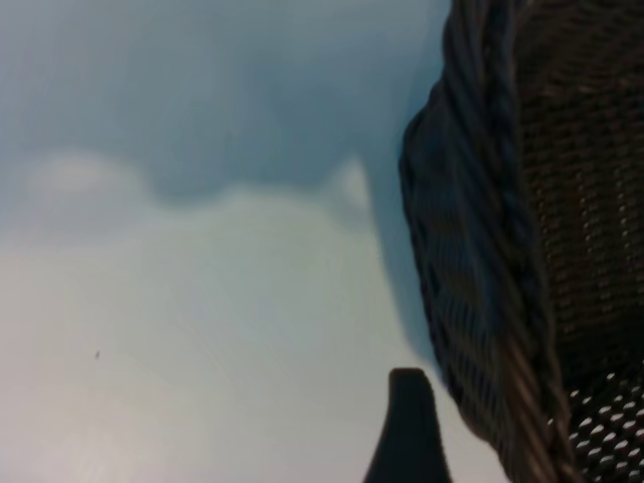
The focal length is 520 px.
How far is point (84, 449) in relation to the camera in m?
0.21

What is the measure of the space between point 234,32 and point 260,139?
1.68 inches

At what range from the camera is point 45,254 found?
197 millimetres

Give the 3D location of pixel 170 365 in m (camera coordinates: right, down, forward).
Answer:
(-0.064, 0.056, 0.214)

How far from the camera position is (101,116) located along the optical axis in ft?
0.65

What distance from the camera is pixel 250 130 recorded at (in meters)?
0.21

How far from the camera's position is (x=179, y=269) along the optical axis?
0.21 m

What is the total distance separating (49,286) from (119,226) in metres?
0.03

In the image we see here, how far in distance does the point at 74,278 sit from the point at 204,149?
0.228ft

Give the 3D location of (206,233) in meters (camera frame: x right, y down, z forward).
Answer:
(-0.049, 0.002, 0.213)

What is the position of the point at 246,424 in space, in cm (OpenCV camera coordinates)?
(-3.5, 8.4, 22.5)

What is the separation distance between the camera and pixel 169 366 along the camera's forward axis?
214mm

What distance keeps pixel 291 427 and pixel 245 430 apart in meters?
0.02

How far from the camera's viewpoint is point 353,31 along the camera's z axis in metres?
0.22

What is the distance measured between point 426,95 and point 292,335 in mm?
122

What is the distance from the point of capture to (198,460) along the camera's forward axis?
0.22m

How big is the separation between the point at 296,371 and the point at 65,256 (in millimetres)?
105

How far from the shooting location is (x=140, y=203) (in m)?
0.20
